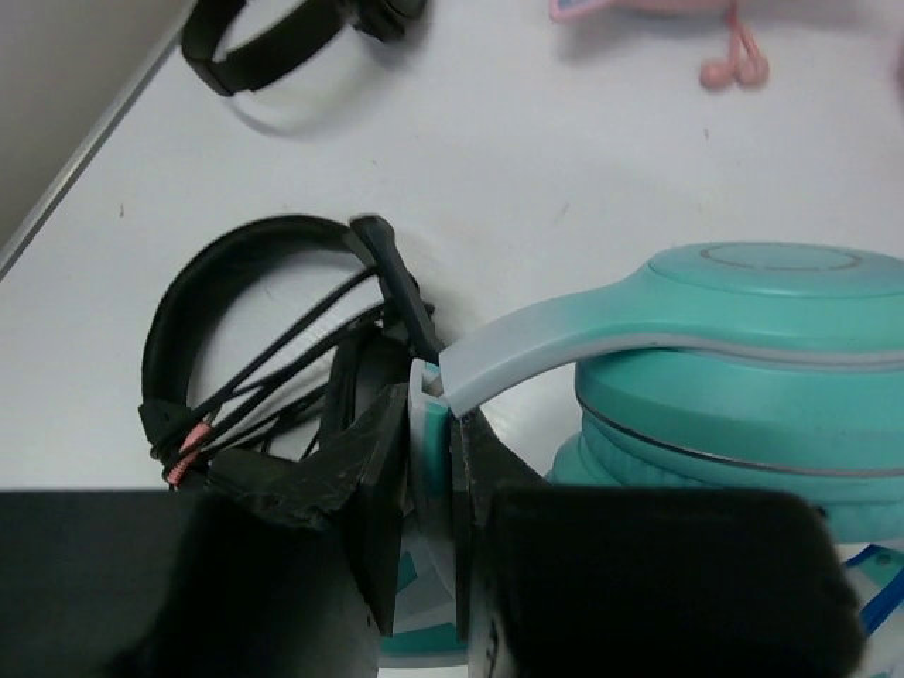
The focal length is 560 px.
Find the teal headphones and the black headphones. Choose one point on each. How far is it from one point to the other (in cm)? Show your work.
Teal headphones: pixel (742, 363), depth ≈ 10.7 cm
Black headphones: pixel (377, 342), depth ≈ 25.5 cm
Difference across the image ≈ 9.0 cm
Depth difference = 25.5 - 10.7 = 14.8 cm
Distance = √(difference across the image² + depth difference²) = √(9.0² + 14.8²) = 17.3 cm
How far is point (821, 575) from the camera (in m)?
0.031
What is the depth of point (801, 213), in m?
0.299
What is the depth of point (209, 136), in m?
0.371
